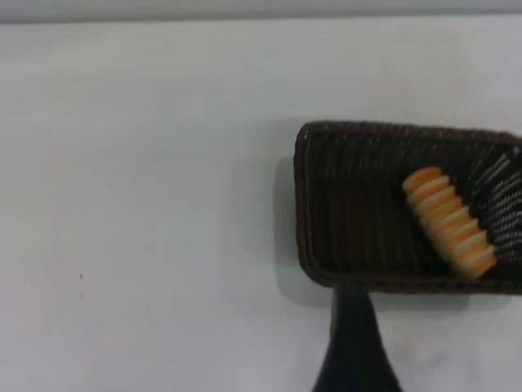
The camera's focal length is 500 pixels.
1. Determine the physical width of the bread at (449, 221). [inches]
2.2 inches
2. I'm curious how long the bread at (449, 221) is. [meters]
0.145 meters
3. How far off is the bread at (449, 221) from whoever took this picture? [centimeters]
60.1 centimeters
